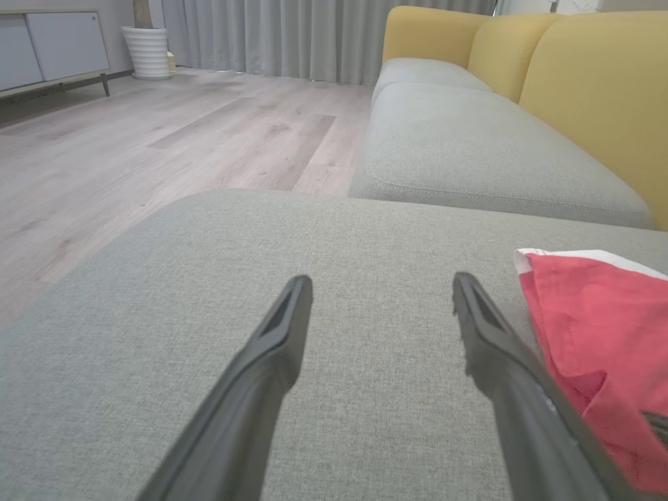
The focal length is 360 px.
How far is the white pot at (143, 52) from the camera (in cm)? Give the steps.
Actual size: about 26.9 cm
Edges: (130, 54), (166, 50)
Size in pixels = sqrt((166 - 130)^2 + (54 - 50)^2) = 36 px
Depth = focal length * actual size / size in pixels = 360 * 26.9 / 36 = 269.0 cm
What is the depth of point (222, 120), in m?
2.00
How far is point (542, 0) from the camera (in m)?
2.09
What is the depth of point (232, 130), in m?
1.85
